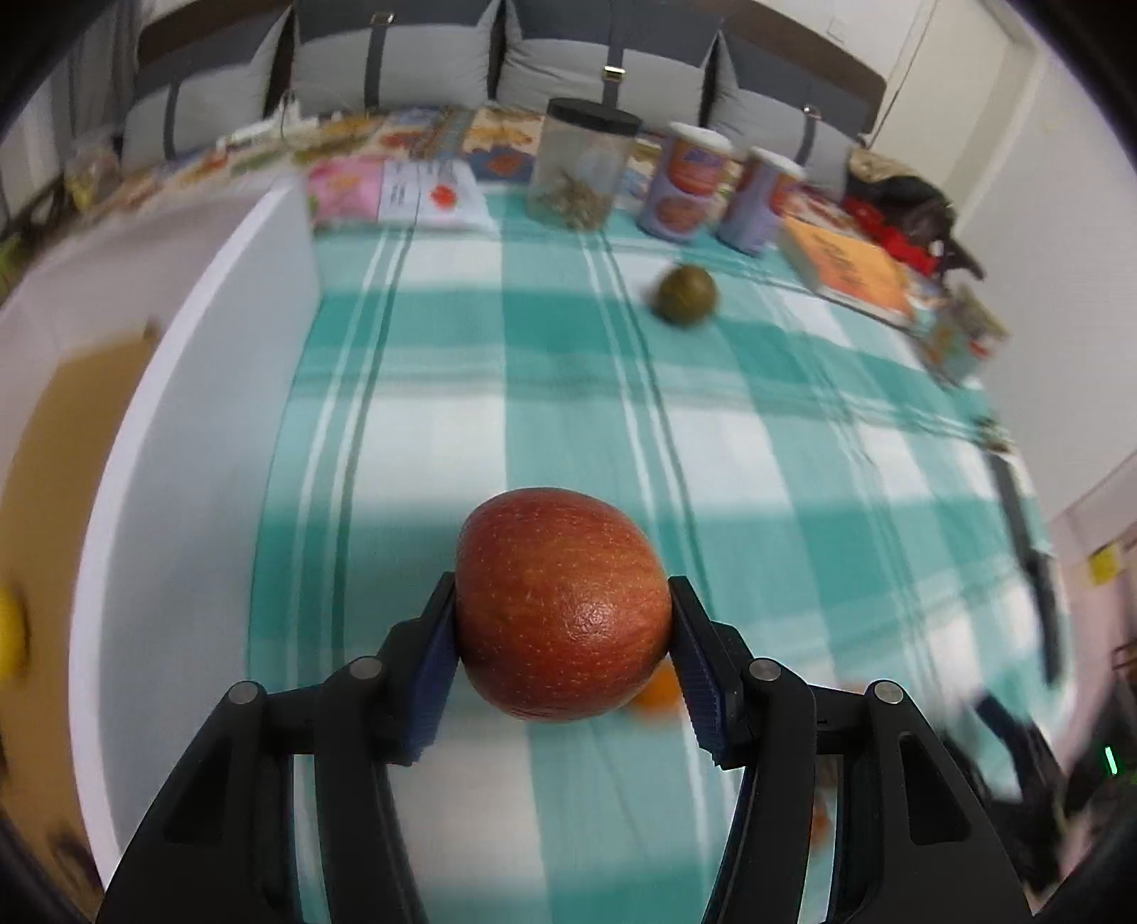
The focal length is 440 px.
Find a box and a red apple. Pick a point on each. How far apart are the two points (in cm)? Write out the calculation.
Box: pixel (185, 455), depth ~ 11.3 cm
Red apple: pixel (562, 605), depth ~ 8.8 cm
Gap in the image plane ~ 13.8 cm
Depth gap = 11.3 - 8.8 = 2.5 cm
Straight-line distance = sqrt(gap in the image plane**2 + depth gap**2) = sqrt(13.8**2 + 2.5**2) = 14.0 cm
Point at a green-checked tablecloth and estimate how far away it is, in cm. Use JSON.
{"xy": [569, 399], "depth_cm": 25.2}
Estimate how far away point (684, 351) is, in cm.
29.7
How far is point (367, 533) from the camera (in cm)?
19.0
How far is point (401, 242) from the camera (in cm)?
31.1
